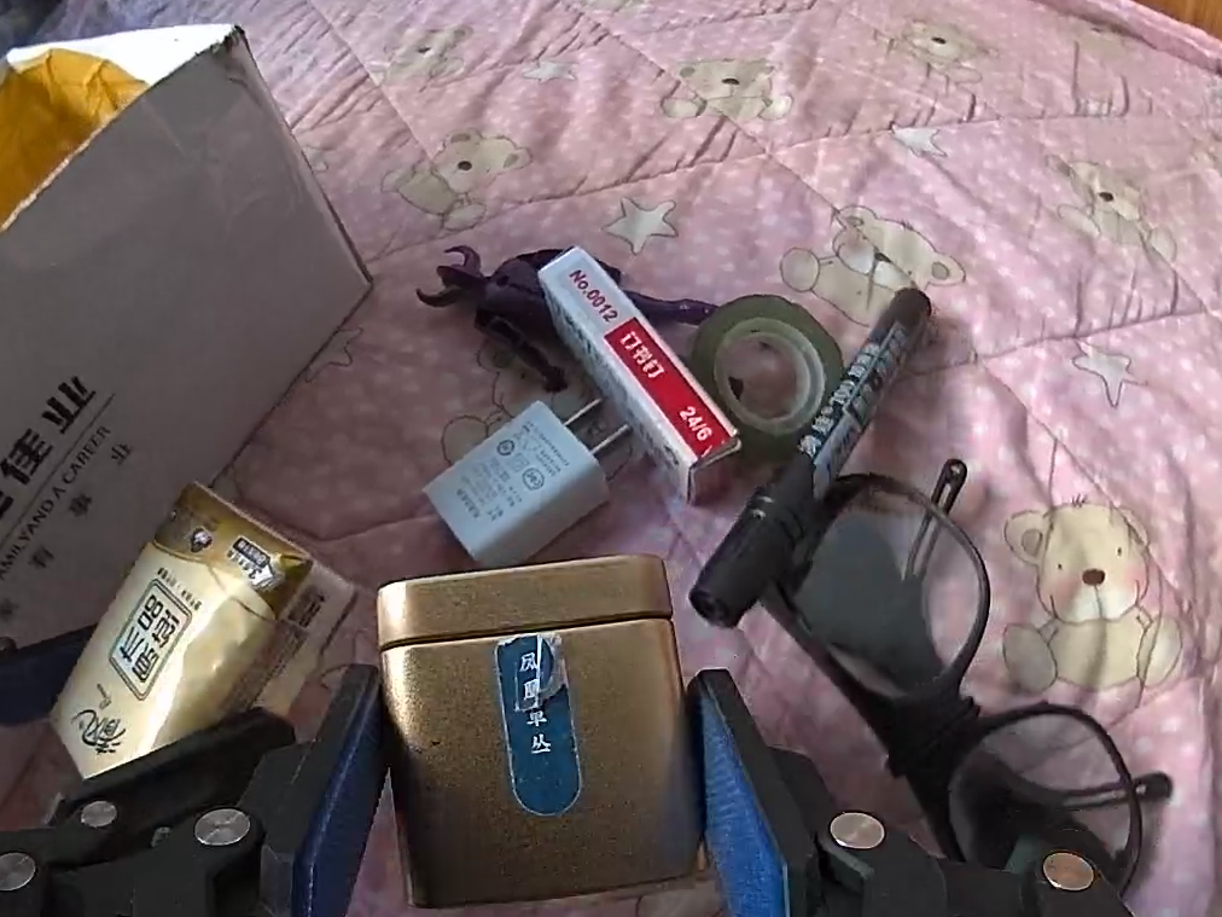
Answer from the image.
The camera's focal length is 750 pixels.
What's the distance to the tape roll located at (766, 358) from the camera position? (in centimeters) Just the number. 20.4
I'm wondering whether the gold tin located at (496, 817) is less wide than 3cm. nope
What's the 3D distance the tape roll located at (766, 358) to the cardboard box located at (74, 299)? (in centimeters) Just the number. 19.4
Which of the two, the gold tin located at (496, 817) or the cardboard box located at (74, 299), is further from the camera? cardboard box
